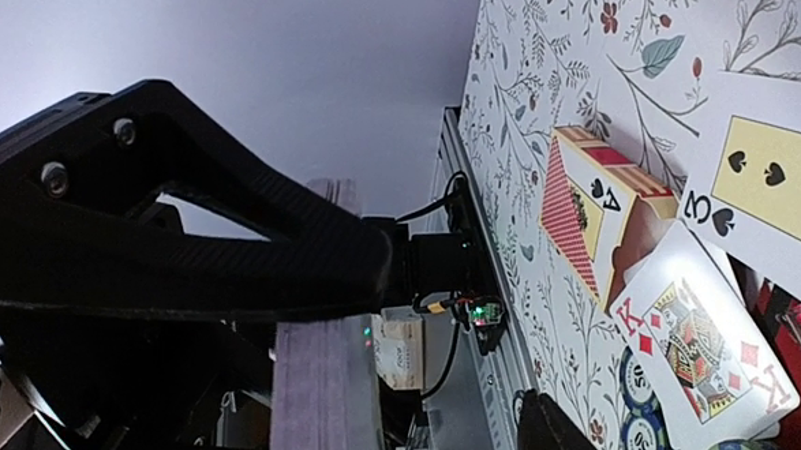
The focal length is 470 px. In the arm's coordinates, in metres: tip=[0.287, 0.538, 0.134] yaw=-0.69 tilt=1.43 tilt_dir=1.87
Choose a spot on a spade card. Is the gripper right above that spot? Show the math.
Spade card: at (764, 195)
Where the gripper would land: (423, 417)
Error right in the image ~ -0.005 m, after correcting for the viewing angle (in raw pixels, the point is right of the landing spot)
Error up in the image ~ 0.049 m
Image right, in the arm's axes = (cos(yaw), sin(yaw)) = (cos(-0.69), sin(-0.69)) = (0.771, -0.637)
Image up, in the arm's axes = (-sin(yaw), cos(yaw)) = (0.637, 0.771)
Move = error right * image right + error up * image up = -0.005 * (0.771, -0.637) + 0.049 * (0.637, 0.771) = (0.027, 0.041) m
New position = tip + move = (0.287, 0.538) + (0.027, 0.041) = (0.314, 0.579) m
Distance to move = sqrt(0.027**2 + 0.041**2) = 0.049 m
Lined up (within 0.02 m)? 0.049 >= 0.02, so no
